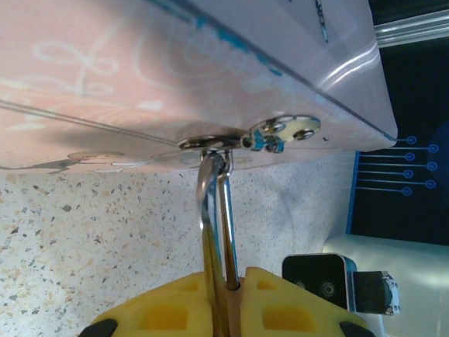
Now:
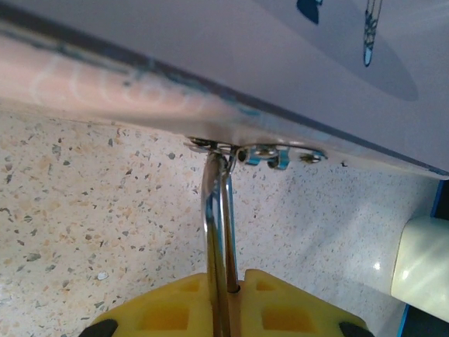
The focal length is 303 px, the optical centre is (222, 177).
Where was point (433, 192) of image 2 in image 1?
[346, 211]
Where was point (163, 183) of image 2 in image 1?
[58, 237]
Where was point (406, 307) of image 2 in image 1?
hidden
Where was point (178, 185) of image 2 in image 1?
[77, 237]
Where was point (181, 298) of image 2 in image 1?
on the gripper
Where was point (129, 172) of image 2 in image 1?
[15, 231]
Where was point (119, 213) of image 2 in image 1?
[5, 276]
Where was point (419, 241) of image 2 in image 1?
hidden
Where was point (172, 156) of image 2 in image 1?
[67, 208]
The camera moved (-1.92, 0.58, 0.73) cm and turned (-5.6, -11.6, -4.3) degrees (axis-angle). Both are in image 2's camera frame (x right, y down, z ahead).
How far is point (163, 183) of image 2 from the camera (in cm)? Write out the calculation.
Match in image 1: (58, 237)
Lens distortion: small
Corrected for the turn = (58, 237) rotated by (5.6, 11.6, 4.3) degrees = (129, 194)
Parallax in x = 129 - 163 = -34 px
Pixels from centre = 129 - 222 = -93 px
Depth = (focal length * move right - pixels from centre * move ahead) / parallax = (303 * (-1.92) - (-93) * 0.73) / (-34) = (-581.76 - (-67.89)) / (-34) = -513.87 / (-34) = 15.1 cm
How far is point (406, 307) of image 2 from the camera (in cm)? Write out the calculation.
Match in image 1: hidden, so can't triangulate
Estimated depth ≈ 55.1 cm
